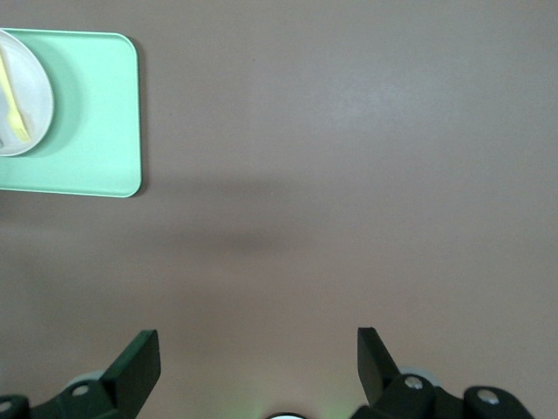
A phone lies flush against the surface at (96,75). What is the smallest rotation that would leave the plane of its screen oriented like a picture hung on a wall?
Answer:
Around 89 deg.
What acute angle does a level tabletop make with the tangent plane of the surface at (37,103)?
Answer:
Around 2 deg.
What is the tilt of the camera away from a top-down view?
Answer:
Around 13 deg.
